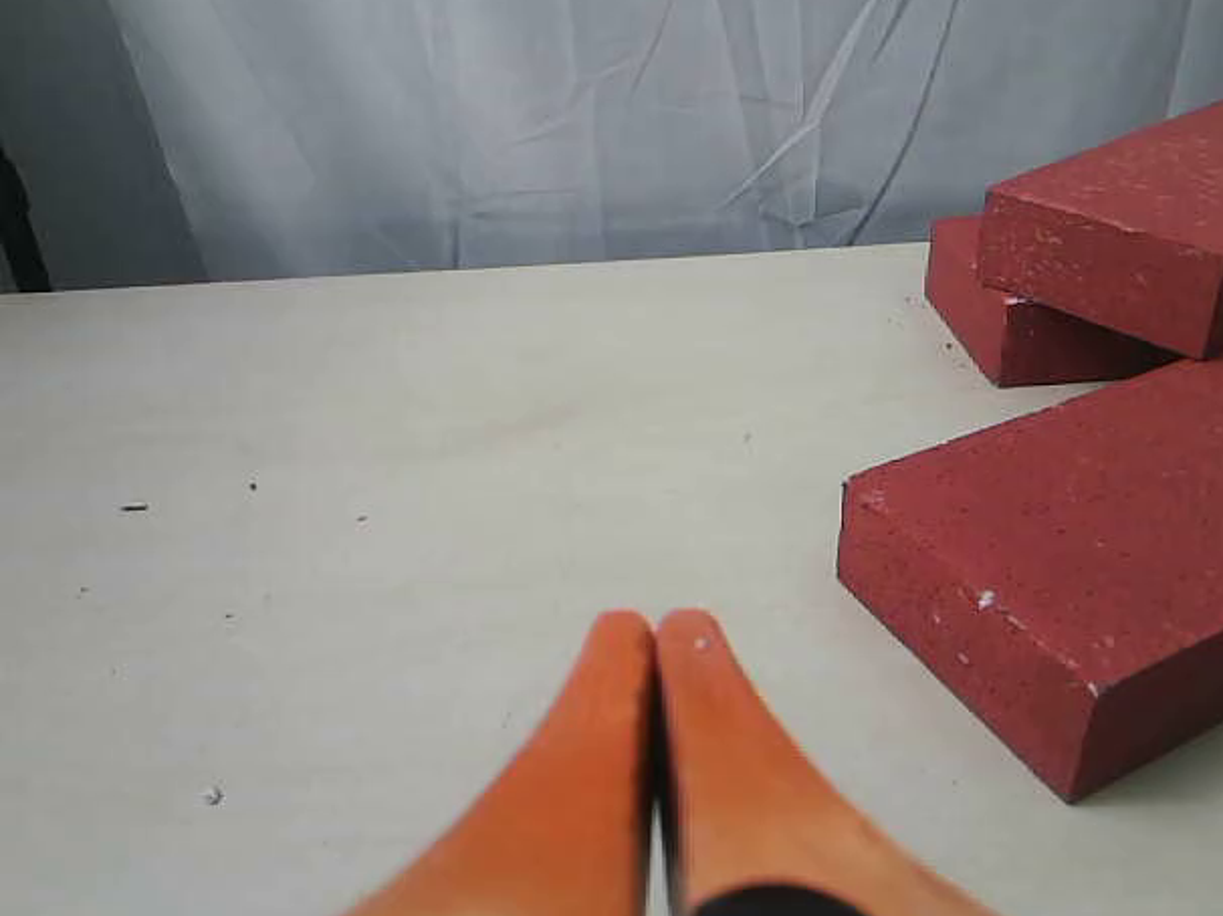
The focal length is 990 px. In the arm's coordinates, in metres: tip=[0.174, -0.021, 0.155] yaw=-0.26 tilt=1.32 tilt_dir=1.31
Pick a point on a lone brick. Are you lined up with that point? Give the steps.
Lone brick: pixel (1090, 571)
Where the gripper would land if lowered straight down: below the image
Error right in the image ~ 0.142 m
Error up in the image ~ 0.156 m
Image right, in the arm's axes = (cos(yaw), sin(yaw)) = (cos(-0.26), sin(-0.26)) = (0.966, -0.257)
Image up, in the arm's axes = (-sin(yaw), cos(yaw)) = (0.257, 0.966)
Move = error right * image right + error up * image up = 0.142 * (0.966, -0.257) + 0.156 * (0.257, 0.966) = (0.177, 0.114) m
Target = tip + move = (0.174, -0.021) + (0.177, 0.114) = (0.351, 0.093) m
Distance to move = sqrt(0.177**2 + 0.114**2) = 0.211 m
Lined up (within 0.02 m)? 0.211 >= 0.02, so no
